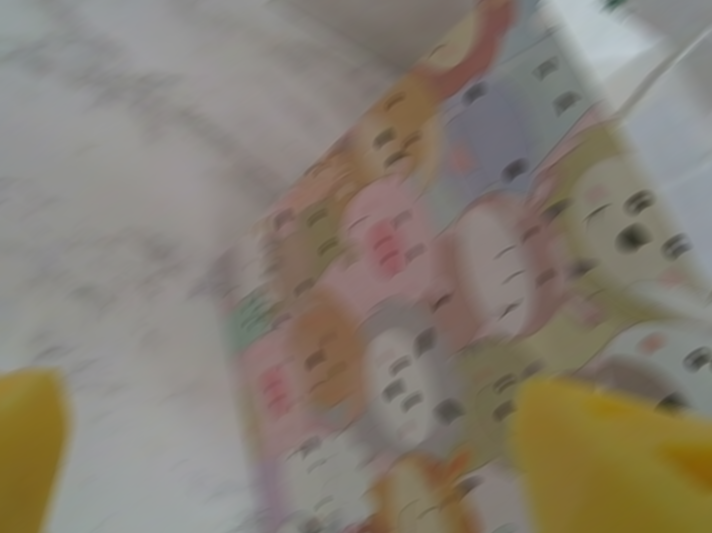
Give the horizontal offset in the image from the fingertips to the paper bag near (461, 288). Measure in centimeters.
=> 6.9 centimeters to the right
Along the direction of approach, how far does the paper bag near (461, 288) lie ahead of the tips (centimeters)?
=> 12.1 centimeters
